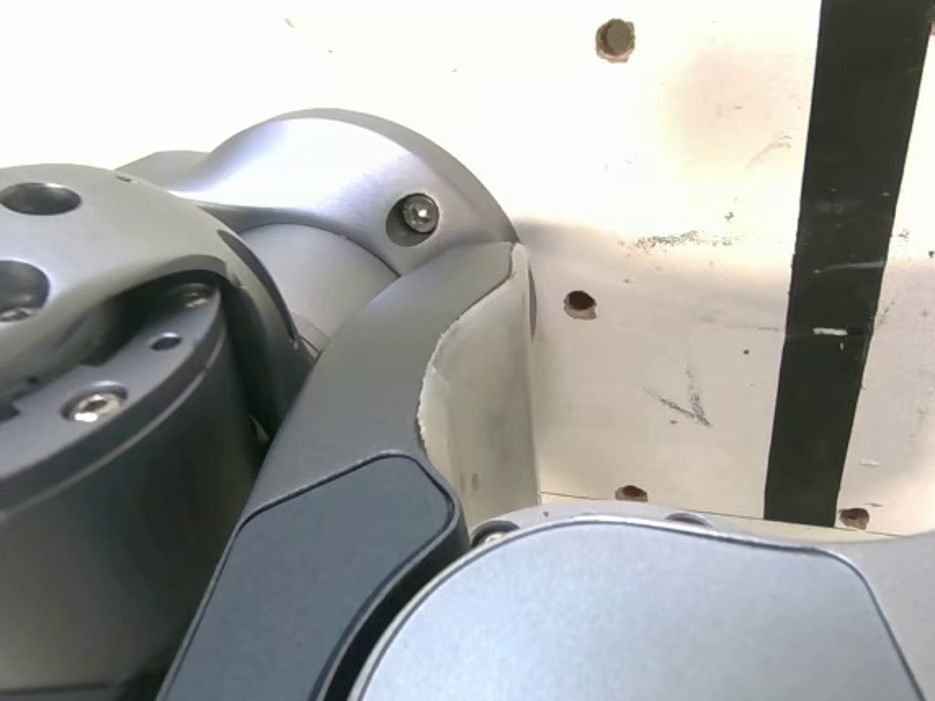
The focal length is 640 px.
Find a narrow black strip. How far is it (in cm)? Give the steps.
Position in the image: (847, 244)
Endpoints: (798, 227), (888, 245)
Apparent span = √((888 - 798)² + (245 - 227)²) = 92 px
Actual span ≈ 2.0 cm
Distance from the camera = focal length · actual span / apparent span = 640 · 2.0 / 92 = 13.9 cm
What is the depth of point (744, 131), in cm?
13.9
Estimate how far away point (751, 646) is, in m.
0.049
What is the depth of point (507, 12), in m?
0.139
